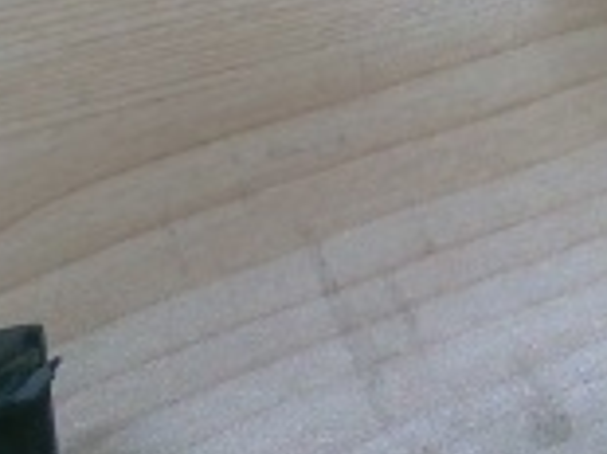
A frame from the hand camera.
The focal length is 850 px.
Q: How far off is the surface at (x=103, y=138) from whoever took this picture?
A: 13.5 cm
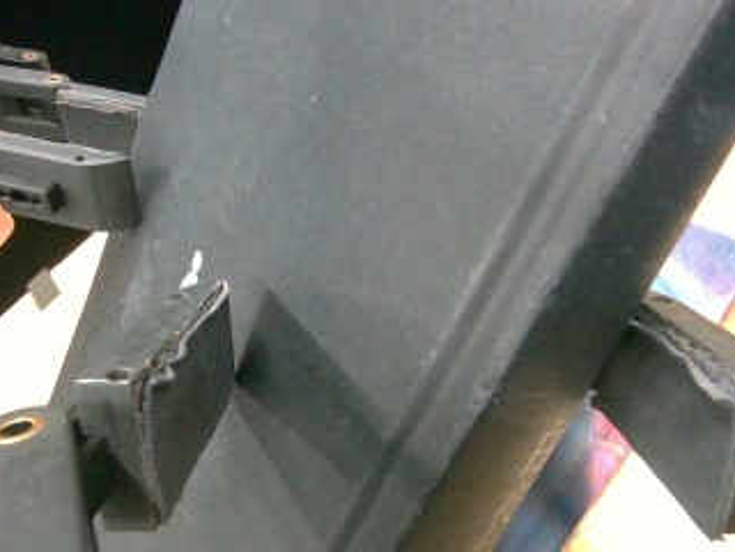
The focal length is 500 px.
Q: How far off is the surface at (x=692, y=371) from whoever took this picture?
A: 6.4 cm
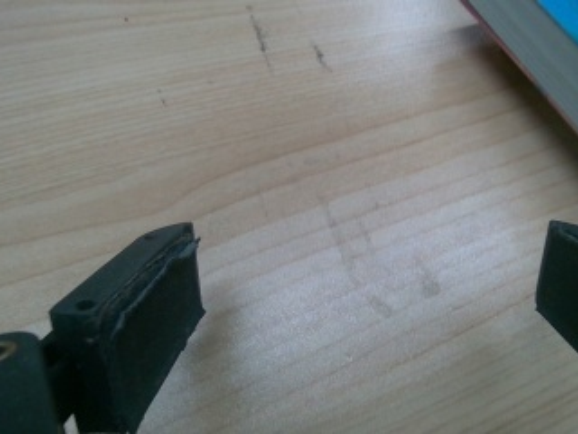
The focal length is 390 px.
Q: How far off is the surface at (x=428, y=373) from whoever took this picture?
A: 10.5 cm
